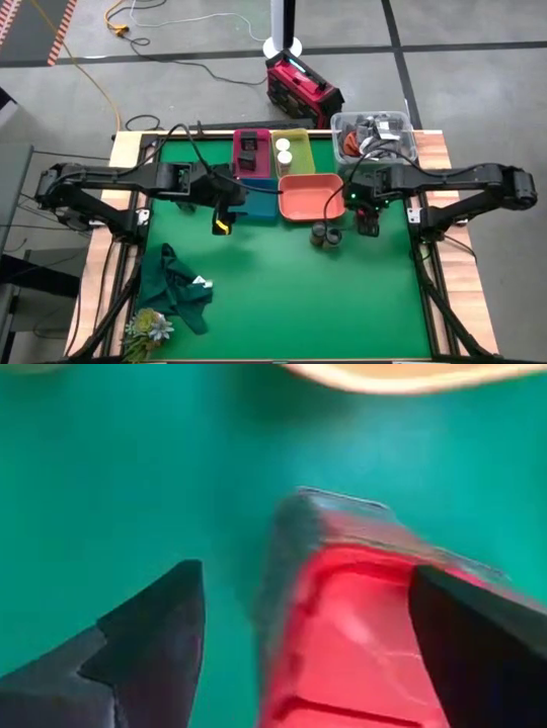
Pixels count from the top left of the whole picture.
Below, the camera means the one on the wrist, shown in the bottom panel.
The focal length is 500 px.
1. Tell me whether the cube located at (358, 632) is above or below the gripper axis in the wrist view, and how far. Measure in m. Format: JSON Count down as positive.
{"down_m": 0.011}
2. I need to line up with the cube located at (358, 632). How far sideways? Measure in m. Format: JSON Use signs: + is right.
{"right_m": 0.010}
